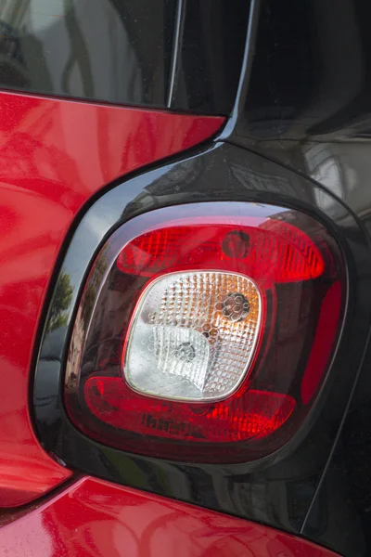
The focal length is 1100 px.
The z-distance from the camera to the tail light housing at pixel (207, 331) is 89.3 cm.
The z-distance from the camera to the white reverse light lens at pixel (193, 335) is 89.3 cm.
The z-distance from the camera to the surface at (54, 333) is 90.7 cm.
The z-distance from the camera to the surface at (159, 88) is 89.3 cm.
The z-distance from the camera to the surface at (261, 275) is 89.5 cm.
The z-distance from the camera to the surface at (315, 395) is 93.1 cm.
